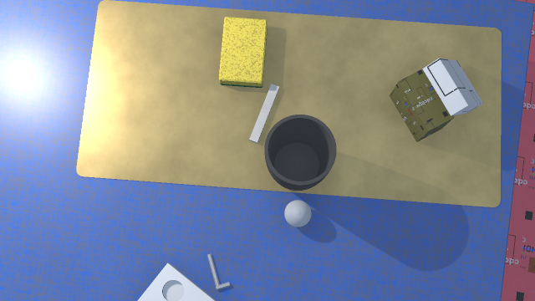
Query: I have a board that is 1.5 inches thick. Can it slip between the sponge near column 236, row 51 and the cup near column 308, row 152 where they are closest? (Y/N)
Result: Y
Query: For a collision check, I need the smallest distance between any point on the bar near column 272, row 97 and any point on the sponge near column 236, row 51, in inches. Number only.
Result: 0.4
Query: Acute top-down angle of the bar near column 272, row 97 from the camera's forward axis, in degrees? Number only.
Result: 21
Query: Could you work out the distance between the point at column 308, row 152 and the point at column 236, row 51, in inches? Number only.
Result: 6.9
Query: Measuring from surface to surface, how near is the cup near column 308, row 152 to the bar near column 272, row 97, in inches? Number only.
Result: 1.1
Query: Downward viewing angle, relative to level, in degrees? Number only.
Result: 79
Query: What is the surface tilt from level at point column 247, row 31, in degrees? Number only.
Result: 0
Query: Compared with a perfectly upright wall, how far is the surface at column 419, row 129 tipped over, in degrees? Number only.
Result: 0
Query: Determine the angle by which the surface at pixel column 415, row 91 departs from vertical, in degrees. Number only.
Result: 90
